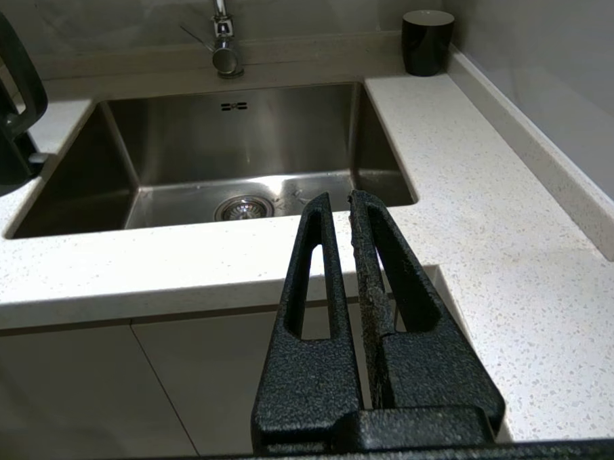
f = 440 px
Query: How wide is the small black cup where the fingers would close on it (cm)? Spell it out.
Result: eight centimetres
Query: How far does the small black cup lie from the point of view of this shot (cm)? Spell it out.
Result: seventy centimetres
